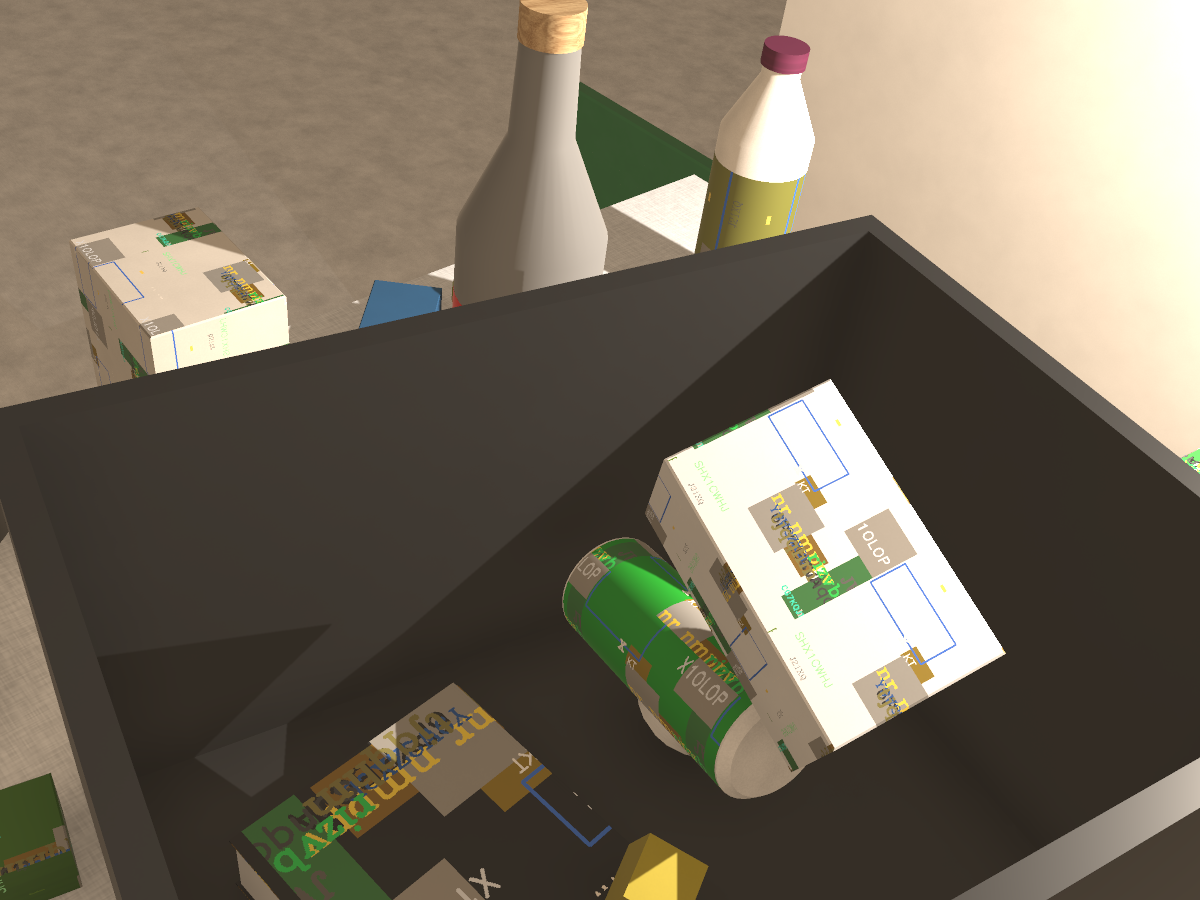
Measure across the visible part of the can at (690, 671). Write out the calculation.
Actual span ≈ 13.7 cm
Endpoints: (585, 556), (790, 780)
Span in pixels = sqrt((790 - 585)^2 + (780 - 556)^2) = 304 px
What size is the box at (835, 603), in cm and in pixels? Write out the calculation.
Actual span ≈ 11.5 cm
Endpoints: (735, 425), (898, 713)
Span in pixels = sqrt((898 - 735)^2 + (713 - 425)^2) = 331 px
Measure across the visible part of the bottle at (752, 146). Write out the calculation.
Actual span ≈ 6.3 cm
Endpoints: (717, 139), (809, 158)
Span in pixels = sqrt((809 - 717)^2 + (158 - 139)^2) = 94 px
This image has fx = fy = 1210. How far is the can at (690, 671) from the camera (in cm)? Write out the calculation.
Distance from the camera = focal length * actual span / span in pixels = 1210 * 13.7 / 304 = 54.5 cm
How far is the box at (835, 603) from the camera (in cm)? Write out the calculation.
Distance from the camera = focal length * actual span / span in pixels = 1210 * 11.5 / 331 = 42.0 cm
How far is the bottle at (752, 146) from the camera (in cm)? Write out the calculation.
Distance from the camera = focal length * actual span / span in pixels = 1210 * 6.3 / 94 = 81.1 cm
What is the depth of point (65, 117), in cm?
256.8
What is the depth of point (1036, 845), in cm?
58.5
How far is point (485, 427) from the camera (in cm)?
52.7
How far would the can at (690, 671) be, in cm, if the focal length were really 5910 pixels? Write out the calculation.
Distance from the camera = focal length * actual span / span in pixels = 5910 * 13.7 / 304 = 266.3 cm
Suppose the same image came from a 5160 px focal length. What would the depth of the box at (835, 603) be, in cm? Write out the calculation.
Distance from the camera = focal length * actual span / span in pixels = 5160 * 11.5 / 331 = 179.3 cm
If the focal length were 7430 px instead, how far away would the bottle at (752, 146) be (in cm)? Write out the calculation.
Distance from the camera = focal length * actual span / span in pixels = 7430 * 6.3 / 94 = 498.0 cm
